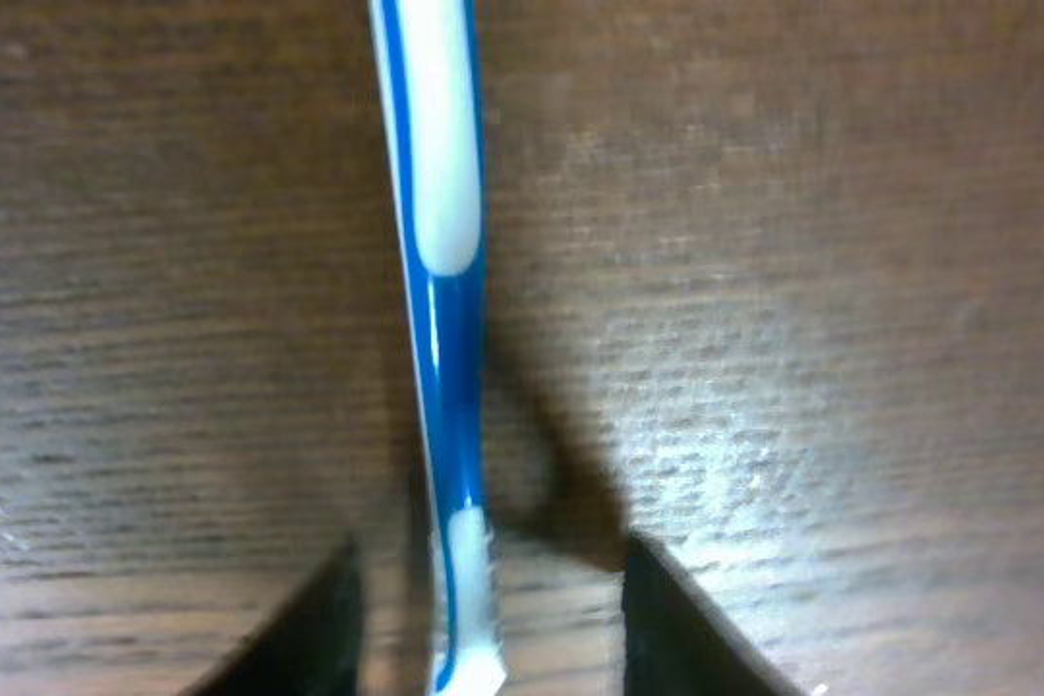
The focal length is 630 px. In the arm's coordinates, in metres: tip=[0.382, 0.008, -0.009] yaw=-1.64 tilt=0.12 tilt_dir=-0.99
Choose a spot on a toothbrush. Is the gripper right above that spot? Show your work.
Toothbrush: at (424, 28)
Spot straight below the gripper: (466, 576)
Offset right in the image ≈ -0.004 m
Offset up in the image ≈ 0.074 m
Image right, in the arm's axes = (cos(yaw), sin(yaw)) = (cos(-1.64), sin(-1.64)) = (-0.069, -0.998)
Image up, in the arm's axes = (-sin(yaw), cos(yaw)) = (0.998, -0.069)
Move = offset right * image right + offset up * image up = -0.004 * (-0.069, -0.998) + 0.074 * (0.998, -0.069) = (0.074, -0.001) m
Goal = tip + move = (0.382, 0.008) + (0.074, -0.001) = (0.456, 0.007) m
Distance to move = sqrt(0.074^2 + (-0.001)^2) = 0.074 m
Lined up (within 0.02 m)? 0.074 >= 0.02, so no
